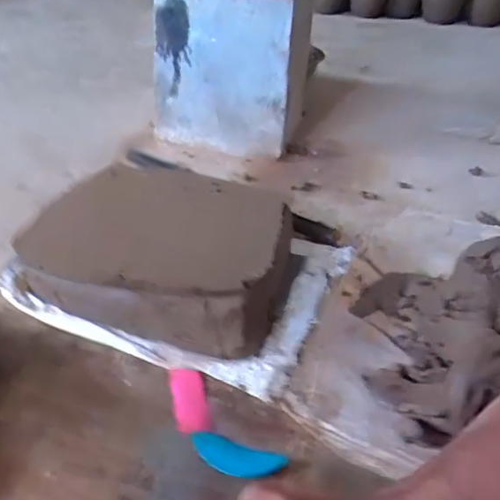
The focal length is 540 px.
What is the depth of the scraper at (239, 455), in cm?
68.0
